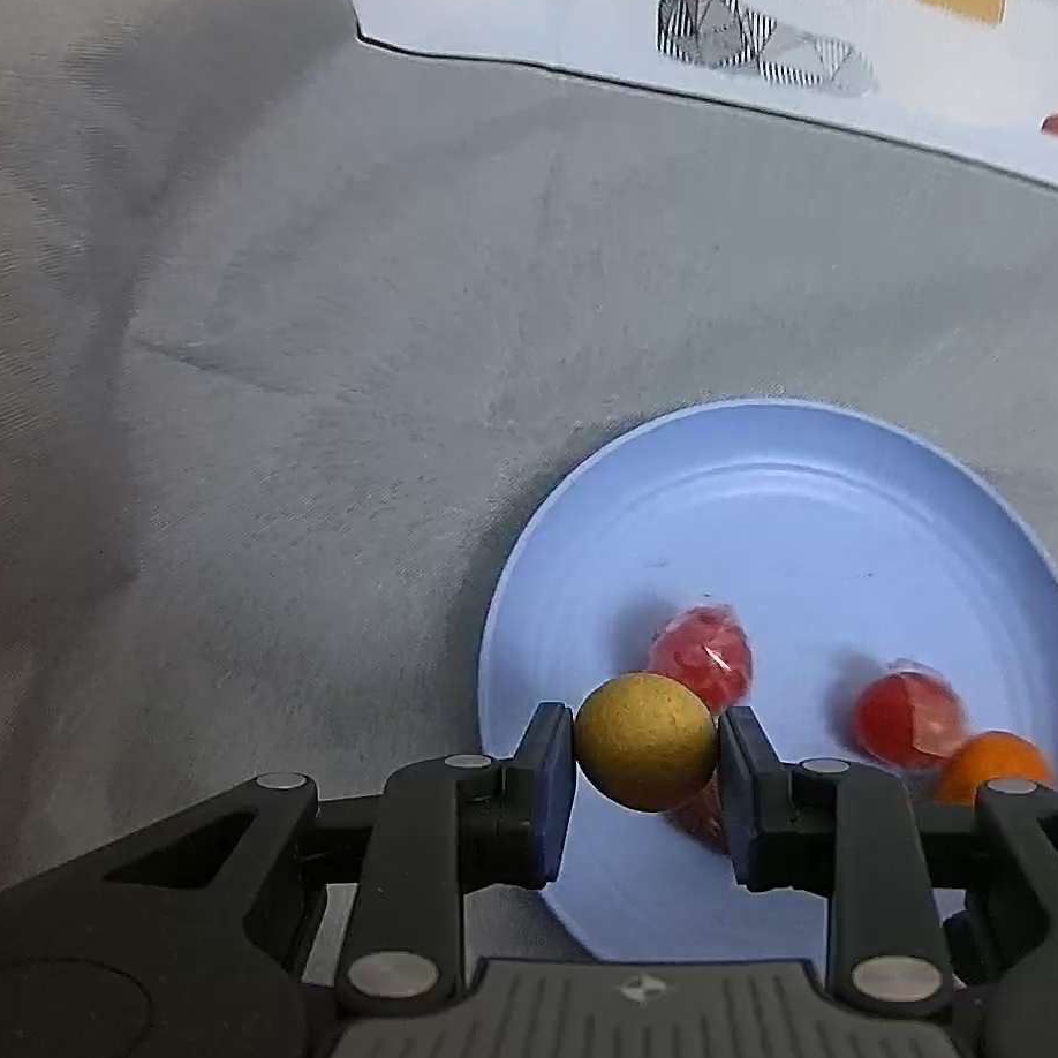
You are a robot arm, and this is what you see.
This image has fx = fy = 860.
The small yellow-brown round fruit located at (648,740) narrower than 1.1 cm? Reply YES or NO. NO
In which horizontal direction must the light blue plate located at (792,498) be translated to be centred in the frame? left
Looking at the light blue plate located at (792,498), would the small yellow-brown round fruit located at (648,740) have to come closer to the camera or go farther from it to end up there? farther
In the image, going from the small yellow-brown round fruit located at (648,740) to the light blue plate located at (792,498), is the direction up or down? up
